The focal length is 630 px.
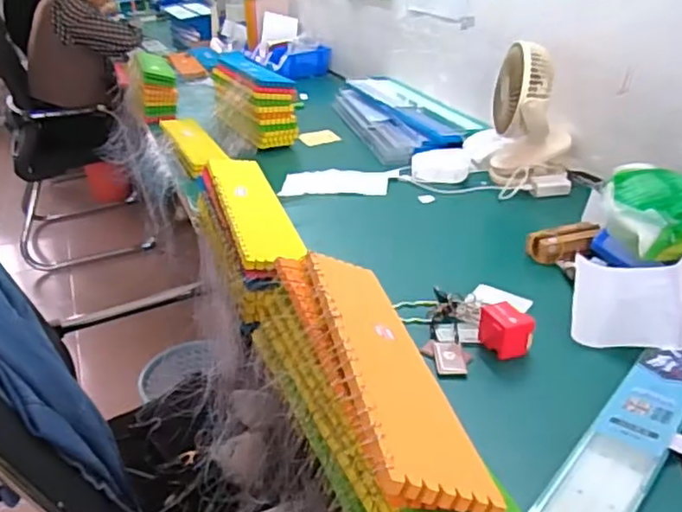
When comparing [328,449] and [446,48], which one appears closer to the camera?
[328,449]

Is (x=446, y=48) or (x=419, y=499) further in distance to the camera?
(x=446, y=48)

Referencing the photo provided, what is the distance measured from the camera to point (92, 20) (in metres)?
2.538

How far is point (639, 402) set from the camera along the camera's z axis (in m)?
0.623

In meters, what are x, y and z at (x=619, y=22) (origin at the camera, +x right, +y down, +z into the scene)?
(0.413, -0.353, 1.006)

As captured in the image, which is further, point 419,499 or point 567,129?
point 567,129

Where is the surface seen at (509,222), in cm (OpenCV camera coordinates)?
(26.9, -5.5, 107.1)

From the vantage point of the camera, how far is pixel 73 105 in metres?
2.458

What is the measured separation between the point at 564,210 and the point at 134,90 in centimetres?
131.5

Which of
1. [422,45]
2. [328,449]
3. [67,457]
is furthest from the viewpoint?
[422,45]

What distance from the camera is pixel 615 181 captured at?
854 mm

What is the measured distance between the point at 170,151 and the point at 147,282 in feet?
4.616

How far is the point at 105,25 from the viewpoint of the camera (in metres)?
2.552

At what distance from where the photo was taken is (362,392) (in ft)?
1.524

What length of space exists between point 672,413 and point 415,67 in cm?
120.0

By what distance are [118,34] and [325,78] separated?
1.044 m

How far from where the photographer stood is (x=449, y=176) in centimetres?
117.9

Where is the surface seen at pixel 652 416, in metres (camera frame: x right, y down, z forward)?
(0.272, 0.142, 0.608)

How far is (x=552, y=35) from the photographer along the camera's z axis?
3.728ft

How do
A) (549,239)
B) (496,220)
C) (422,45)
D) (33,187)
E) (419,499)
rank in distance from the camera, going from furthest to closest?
(33,187) > (422,45) > (496,220) > (549,239) > (419,499)

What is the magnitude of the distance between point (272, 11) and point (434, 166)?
144.1 centimetres

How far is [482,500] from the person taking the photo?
0.407m

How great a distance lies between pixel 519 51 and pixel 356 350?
0.730 meters
